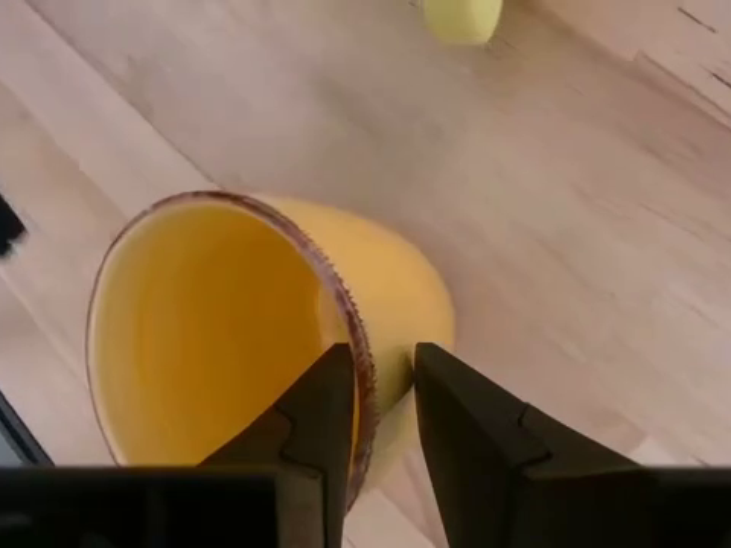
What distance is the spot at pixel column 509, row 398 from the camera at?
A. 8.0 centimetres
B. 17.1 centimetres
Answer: A
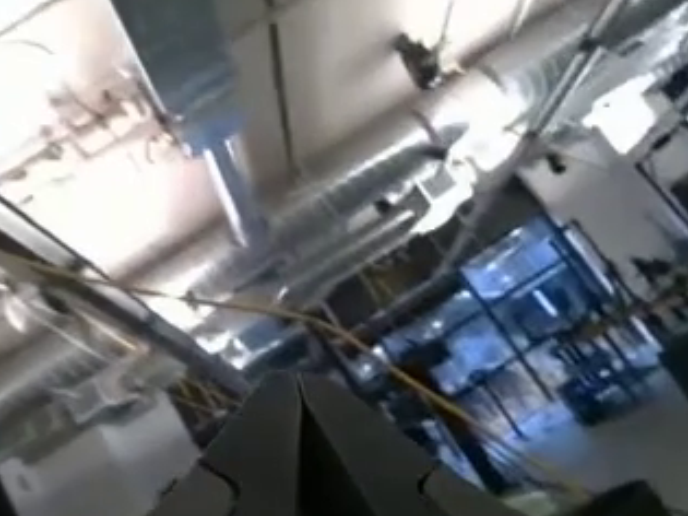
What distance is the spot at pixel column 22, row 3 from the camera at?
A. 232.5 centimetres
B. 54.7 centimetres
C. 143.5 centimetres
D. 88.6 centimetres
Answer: A
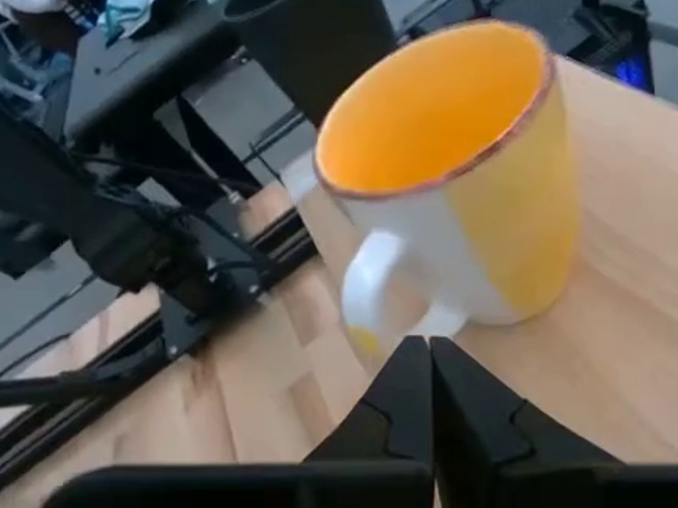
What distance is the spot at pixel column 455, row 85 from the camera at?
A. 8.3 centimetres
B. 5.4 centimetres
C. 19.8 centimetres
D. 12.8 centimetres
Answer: C
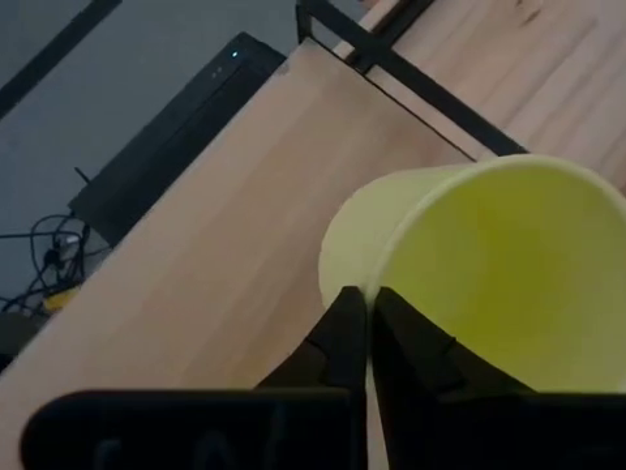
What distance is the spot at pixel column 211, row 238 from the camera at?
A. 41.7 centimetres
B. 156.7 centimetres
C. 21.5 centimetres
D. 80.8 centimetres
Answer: C
